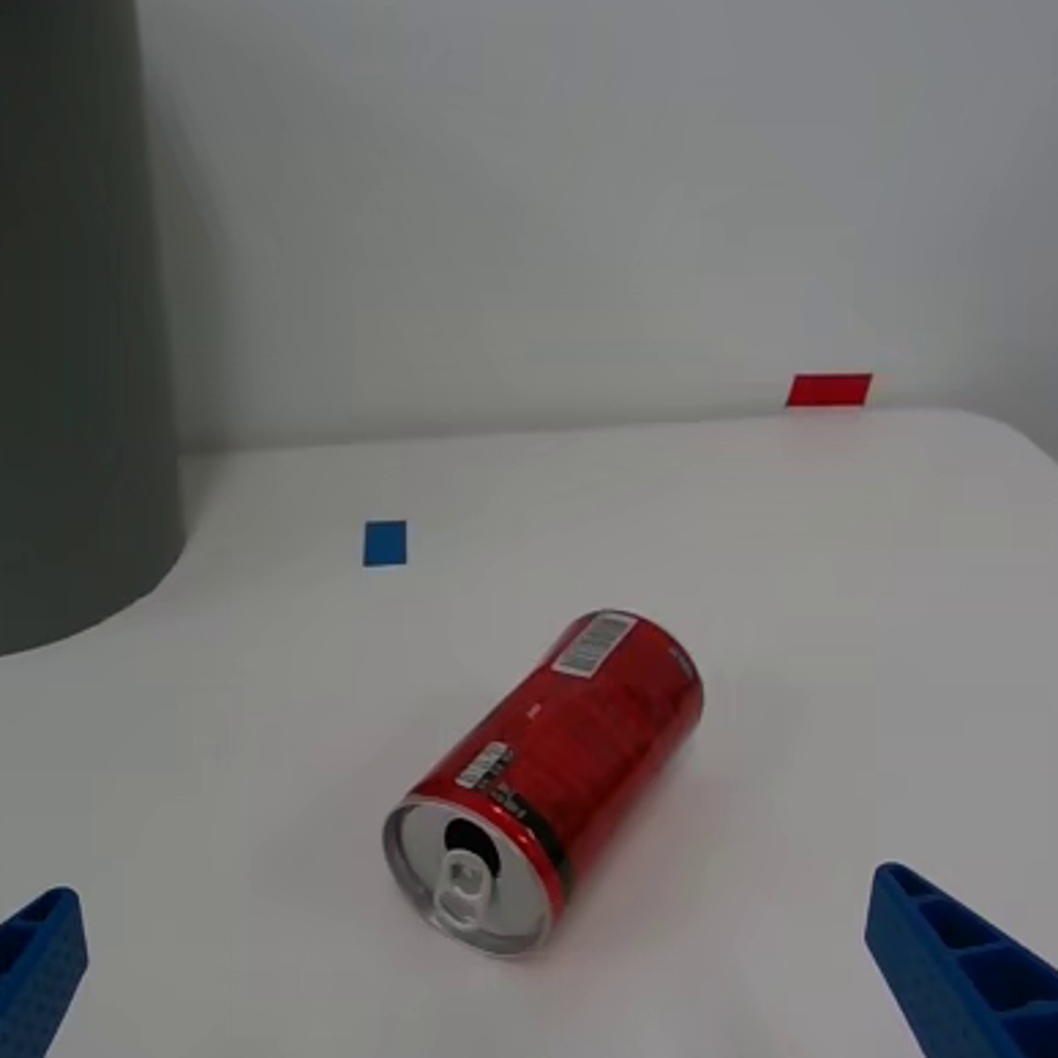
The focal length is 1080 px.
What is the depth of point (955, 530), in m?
0.48
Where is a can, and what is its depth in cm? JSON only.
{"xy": [503, 835], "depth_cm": 26.8}
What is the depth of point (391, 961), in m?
0.30
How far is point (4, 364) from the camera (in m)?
0.36
